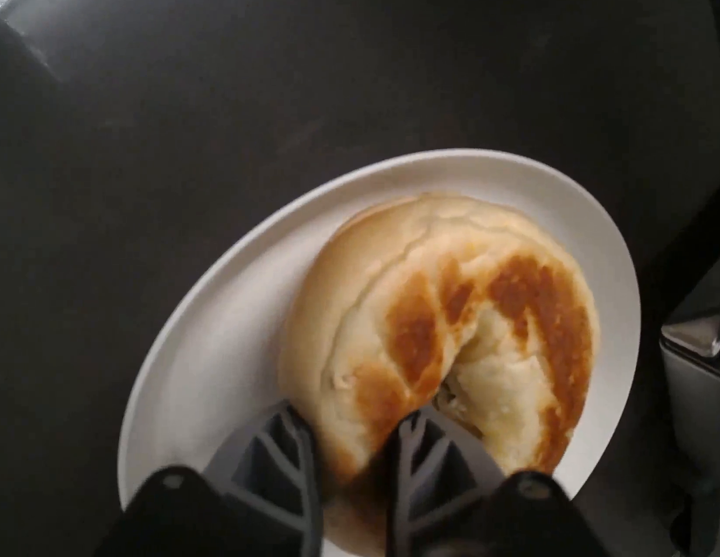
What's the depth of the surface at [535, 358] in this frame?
It's 10.7 cm away.

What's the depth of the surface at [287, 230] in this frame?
It's 10.3 cm away.

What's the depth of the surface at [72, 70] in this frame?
It's 8.3 cm away.

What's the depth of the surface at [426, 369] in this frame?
It's 9.3 cm away.

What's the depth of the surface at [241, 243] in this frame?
It's 9.8 cm away.

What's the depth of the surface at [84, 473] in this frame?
It's 11.1 cm away.

